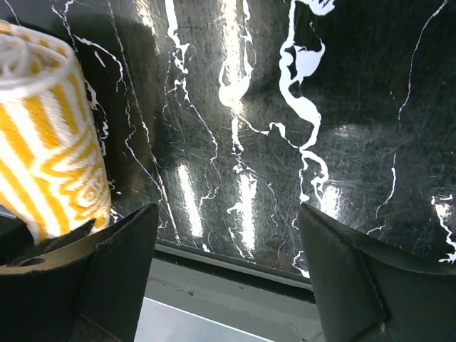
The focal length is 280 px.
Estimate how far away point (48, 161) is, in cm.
18.5
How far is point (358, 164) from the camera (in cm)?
17.4
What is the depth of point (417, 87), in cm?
13.8
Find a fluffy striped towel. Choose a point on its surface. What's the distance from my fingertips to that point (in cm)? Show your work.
Where the fingertips would meet: pixel (227, 210), depth ≈ 14.9 cm
Fluffy striped towel: pixel (54, 187), depth ≈ 19.9 cm
Forward = object depth - fingertip depth = 19.9 - 14.9 = 5.0 cm
Right of the fingertips ≈ -12.5 cm
Down from the fingertips ≈ -1.0 cm
Total distance = sqrt(forward^2 + right^2 + down^2) = sqrt(5.0^2 + (-12.5)^2 + (-1.0)^2) = 13.5 cm
